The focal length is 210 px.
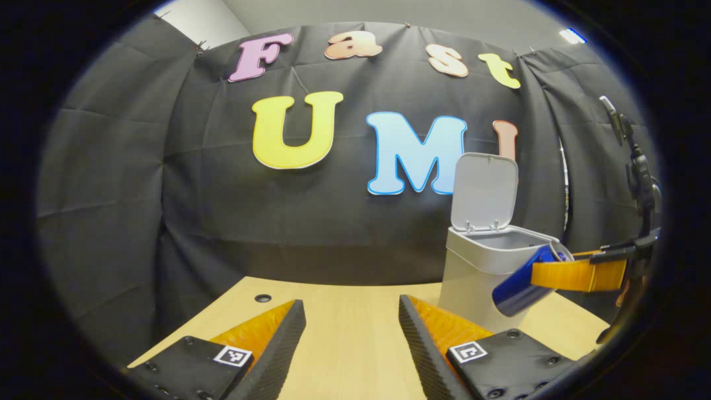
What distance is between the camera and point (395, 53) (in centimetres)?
70.4

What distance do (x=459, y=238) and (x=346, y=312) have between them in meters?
0.40

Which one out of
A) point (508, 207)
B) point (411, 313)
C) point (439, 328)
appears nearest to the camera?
point (439, 328)

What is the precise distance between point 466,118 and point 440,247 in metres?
0.60

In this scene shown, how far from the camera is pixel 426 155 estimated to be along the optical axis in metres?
0.72

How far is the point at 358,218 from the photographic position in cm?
72.3

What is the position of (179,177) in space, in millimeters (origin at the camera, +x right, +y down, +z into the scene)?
(-762, -122, 679)

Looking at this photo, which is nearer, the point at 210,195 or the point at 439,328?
the point at 439,328

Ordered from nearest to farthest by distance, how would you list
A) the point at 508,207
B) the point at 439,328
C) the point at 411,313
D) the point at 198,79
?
the point at 439,328, the point at 411,313, the point at 508,207, the point at 198,79

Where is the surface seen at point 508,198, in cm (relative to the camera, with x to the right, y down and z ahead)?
(42.1, -1.1, 47.1)

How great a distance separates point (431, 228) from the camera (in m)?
0.73

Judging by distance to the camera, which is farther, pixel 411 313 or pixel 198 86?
pixel 198 86

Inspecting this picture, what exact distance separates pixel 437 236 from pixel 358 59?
87.5 centimetres

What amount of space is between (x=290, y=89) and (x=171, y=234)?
897 mm

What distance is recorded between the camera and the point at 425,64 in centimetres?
71.0

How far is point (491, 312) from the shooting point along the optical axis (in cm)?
27.4

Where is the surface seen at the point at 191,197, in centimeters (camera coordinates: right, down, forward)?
(-68.6, -2.1, 68.7)

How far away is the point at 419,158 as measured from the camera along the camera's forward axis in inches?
28.27

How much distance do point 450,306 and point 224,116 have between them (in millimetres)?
1066

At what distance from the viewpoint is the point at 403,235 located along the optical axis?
0.73m

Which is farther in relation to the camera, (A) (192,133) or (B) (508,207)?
(A) (192,133)

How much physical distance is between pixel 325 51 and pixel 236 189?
760mm

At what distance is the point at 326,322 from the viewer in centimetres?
47.8
